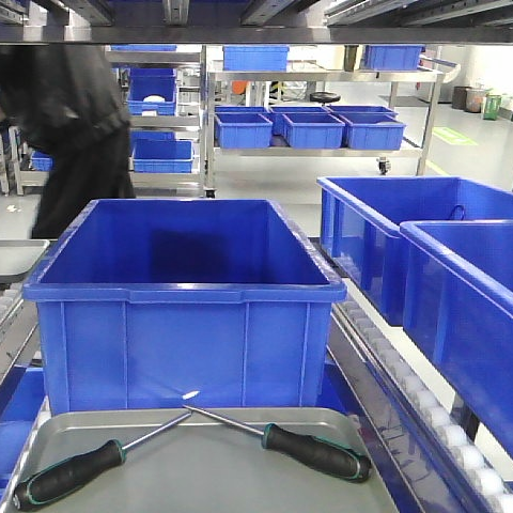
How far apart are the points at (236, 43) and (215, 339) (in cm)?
70.4
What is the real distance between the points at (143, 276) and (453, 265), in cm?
58.3
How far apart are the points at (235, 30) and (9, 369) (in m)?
0.783
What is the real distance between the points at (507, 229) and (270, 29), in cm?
59.4
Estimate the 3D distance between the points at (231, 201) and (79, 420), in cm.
53.7
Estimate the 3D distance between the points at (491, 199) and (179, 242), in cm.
65.9
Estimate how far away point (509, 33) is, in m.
1.040
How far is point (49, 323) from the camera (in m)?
0.587
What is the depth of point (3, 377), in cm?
67.5
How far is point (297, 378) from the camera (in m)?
0.610
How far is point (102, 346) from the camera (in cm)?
59.6
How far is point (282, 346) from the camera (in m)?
0.599
